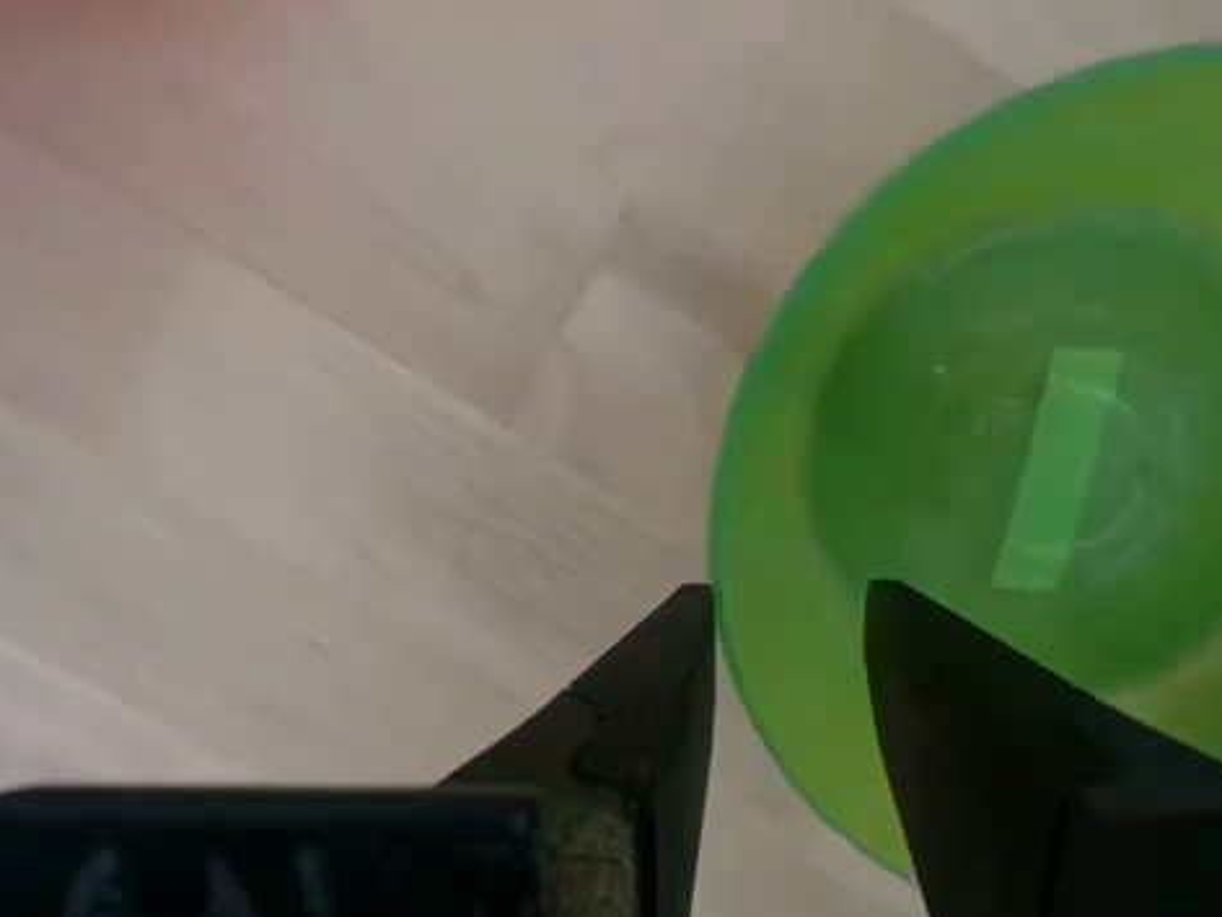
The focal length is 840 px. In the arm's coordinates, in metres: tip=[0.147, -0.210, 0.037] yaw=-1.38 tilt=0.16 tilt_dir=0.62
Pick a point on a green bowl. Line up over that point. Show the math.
Green bowl: at (1062, 467)
Going straight down, the gripper lands at: (781, 536)
Error right in the picture ≈ 0.047 m
Error up in the picture ≈ 0.012 m
Picture right, in the arm's axes = (cos(yaw), sin(yaw)) = (cos(-1.38), sin(-1.38)) = (0.190, -0.982)
Picture up, in the arm's axes = (-sin(yaw), cos(yaw)) = (0.982, 0.190)
Move = error right * picture right + error up * picture up = 0.047 * (0.190, -0.982) + 0.012 * (0.982, 0.190) = (0.021, -0.044) m
Target = tip + move = (0.147, -0.210) + (0.021, -0.044) = (0.168, -0.254) m
Length of the move = sqrt(0.021^2 + (-0.044)^2) = 0.049 m
Lined up already (within 0.02 m)? 0.049 >= 0.02, so no
